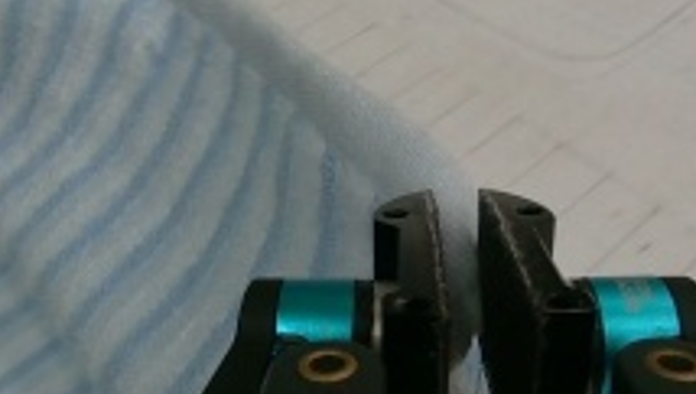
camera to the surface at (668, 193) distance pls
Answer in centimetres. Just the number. 22.0
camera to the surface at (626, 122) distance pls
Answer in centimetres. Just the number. 24.3
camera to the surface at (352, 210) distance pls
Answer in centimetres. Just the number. 17.5
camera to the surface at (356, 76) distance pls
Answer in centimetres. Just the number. 27.1
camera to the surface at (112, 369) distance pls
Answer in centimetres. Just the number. 19.4
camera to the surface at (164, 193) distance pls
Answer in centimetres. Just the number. 22.1
